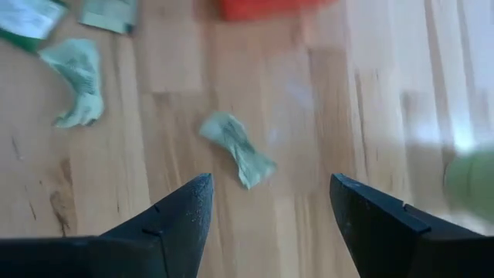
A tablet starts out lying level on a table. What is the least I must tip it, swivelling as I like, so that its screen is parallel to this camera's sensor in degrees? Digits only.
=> 15
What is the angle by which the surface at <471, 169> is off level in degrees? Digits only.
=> 74
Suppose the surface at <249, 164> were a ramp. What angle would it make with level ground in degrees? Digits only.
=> 16
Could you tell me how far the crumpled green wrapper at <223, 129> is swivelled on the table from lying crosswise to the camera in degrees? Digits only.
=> 50
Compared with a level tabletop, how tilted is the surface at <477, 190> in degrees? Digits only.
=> 74
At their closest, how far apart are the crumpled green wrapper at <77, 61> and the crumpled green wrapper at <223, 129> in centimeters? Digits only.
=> 6
